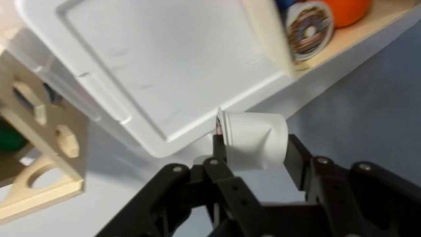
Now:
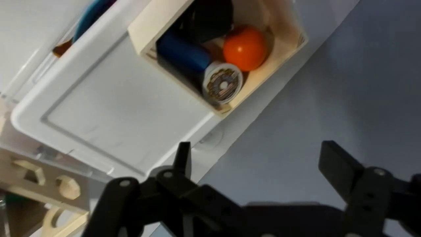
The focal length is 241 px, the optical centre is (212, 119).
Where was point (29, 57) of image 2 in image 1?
out of view
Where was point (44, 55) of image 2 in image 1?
out of view
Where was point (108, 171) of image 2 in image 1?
[123, 121]
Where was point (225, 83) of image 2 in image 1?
[313, 29]
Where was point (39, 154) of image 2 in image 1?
[41, 67]
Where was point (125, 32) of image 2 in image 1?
out of view
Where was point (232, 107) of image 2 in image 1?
[310, 66]
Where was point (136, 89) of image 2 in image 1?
[190, 16]
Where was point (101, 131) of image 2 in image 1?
[130, 61]
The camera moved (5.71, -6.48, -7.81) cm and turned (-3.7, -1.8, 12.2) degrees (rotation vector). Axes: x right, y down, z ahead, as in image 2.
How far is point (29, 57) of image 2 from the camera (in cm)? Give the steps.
In image 1: out of view, so can't triangulate
Depth ≈ 29.6 cm
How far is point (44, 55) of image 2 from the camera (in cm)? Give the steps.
In image 1: out of view, so can't triangulate
Depth ≈ 29.8 cm
